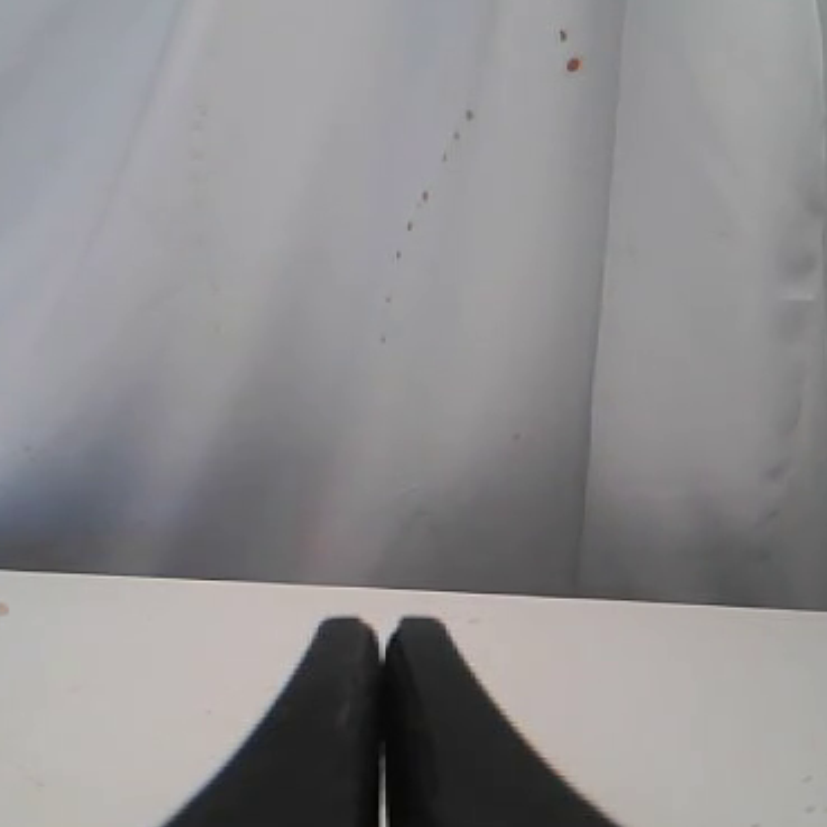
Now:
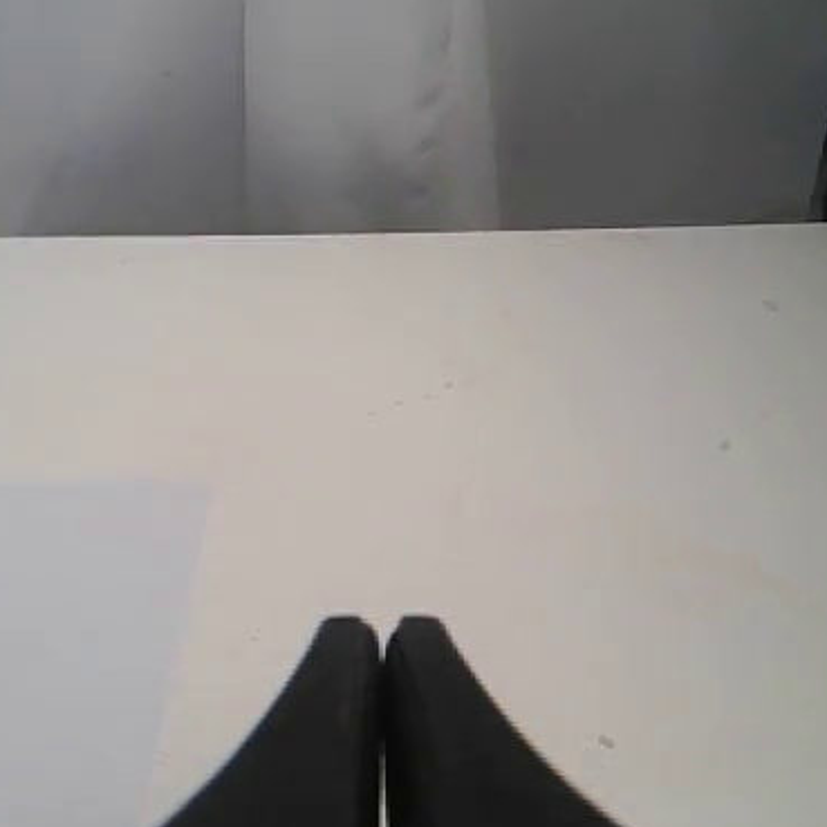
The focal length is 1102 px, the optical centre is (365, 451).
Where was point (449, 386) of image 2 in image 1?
[814, 812]
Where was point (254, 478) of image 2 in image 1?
out of view
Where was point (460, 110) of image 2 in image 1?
[807, 482]
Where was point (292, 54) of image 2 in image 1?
[636, 429]
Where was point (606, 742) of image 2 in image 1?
out of view
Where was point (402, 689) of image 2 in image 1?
on the gripper
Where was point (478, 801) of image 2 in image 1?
on the gripper
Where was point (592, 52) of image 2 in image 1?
out of view
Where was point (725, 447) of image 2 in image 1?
out of view
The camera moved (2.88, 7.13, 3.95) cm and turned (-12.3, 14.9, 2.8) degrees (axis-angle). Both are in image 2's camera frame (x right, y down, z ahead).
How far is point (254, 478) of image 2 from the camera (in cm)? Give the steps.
In image 1: out of view, so can't triangulate
Depth ≈ 46.2 cm
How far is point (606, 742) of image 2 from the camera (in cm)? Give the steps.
In image 1: out of view, so can't triangulate
Depth ≈ 34.5 cm
